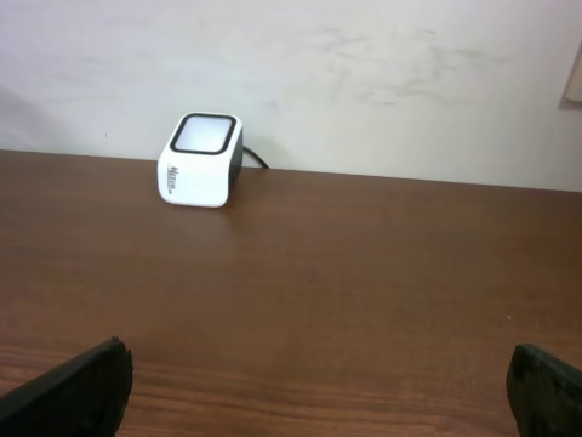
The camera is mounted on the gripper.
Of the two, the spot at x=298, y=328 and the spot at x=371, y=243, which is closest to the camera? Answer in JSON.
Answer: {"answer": "spot at x=298, y=328"}
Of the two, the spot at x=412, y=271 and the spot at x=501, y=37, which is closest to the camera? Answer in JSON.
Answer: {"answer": "spot at x=412, y=271"}
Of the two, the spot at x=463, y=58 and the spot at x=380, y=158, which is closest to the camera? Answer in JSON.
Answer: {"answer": "spot at x=463, y=58"}
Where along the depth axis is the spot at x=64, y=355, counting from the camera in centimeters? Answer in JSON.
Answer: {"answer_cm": 30.7}
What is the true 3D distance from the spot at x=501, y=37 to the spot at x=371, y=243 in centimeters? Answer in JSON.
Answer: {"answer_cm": 35.1}
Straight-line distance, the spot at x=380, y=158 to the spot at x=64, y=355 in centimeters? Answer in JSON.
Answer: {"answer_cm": 49.0}
